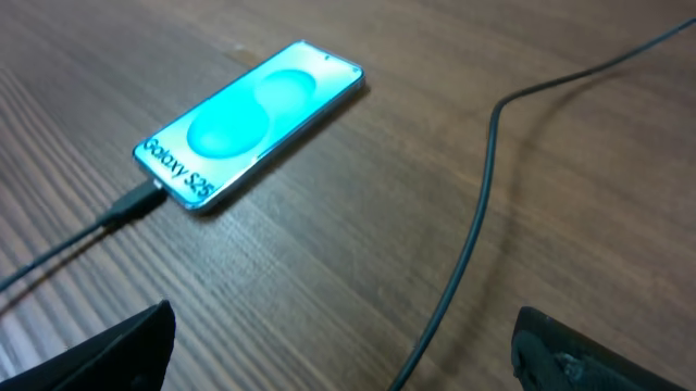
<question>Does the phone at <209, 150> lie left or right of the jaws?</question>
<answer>Left.</answer>
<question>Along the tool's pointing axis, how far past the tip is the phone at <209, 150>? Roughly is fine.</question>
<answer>About 0.12 m.</answer>
